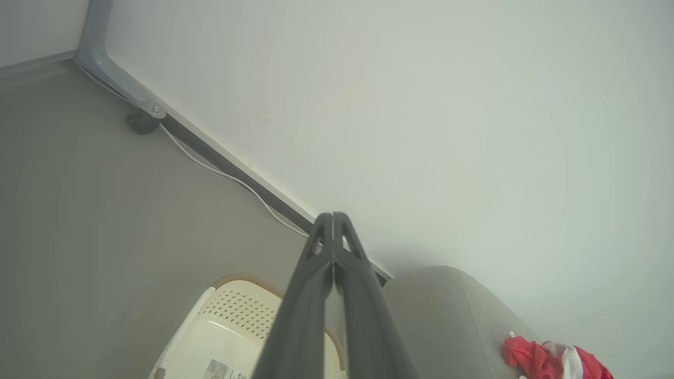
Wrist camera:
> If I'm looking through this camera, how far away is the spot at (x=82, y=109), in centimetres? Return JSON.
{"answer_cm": 51.2}
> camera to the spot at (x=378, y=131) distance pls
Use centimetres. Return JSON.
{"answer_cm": 58.2}
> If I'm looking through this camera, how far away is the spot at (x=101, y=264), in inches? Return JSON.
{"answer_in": 16.1}
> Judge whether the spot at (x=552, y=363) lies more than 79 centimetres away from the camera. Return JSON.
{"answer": false}
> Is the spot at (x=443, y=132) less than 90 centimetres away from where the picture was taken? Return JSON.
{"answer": true}
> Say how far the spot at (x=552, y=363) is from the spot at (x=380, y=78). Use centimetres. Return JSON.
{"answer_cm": 61.2}
